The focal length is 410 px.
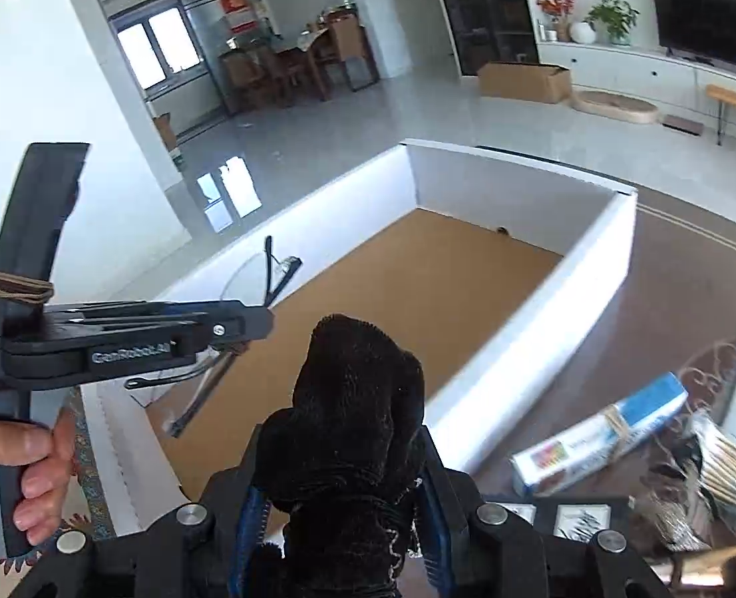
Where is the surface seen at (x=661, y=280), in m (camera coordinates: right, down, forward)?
(0.319, -0.026, 0.362)

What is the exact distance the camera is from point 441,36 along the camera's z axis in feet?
12.682

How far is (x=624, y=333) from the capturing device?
33.4 centimetres

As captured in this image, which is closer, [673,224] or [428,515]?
[428,515]

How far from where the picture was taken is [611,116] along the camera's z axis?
2.169 m

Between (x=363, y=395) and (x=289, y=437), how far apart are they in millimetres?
20

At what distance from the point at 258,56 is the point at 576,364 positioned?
5.116m

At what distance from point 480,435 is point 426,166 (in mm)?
393

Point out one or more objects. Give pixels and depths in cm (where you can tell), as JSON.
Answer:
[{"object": "black fuzzy glove", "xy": [351, 407], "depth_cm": 9.3}, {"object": "brown patterned table", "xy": [664, 274], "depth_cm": 36.6}, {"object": "black box", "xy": [557, 517]}, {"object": "blue-and-white carton", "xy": [597, 437]}]

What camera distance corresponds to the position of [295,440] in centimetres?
8.9

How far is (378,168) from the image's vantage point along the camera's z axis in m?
0.536

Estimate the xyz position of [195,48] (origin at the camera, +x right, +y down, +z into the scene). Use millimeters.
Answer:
(-2141, -3321, 4266)

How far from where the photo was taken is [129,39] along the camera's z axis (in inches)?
148.28

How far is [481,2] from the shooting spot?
279.4 centimetres

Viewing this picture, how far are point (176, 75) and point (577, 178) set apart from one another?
216.31 inches

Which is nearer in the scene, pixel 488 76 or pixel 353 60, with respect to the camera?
pixel 488 76

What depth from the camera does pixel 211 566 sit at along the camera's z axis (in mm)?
58

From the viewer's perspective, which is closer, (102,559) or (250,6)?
(102,559)
